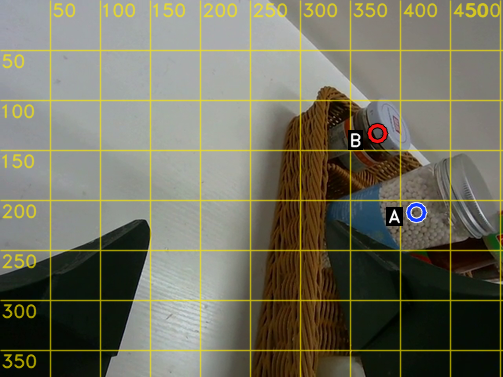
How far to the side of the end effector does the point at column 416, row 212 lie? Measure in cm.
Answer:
Right: 12.4 centimeters
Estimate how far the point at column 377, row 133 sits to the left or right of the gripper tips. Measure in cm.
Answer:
Right: 13.3 centimeters
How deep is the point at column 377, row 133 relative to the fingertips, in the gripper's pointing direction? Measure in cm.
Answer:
15.1 centimeters
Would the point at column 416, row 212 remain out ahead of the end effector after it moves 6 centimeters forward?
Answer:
Nope
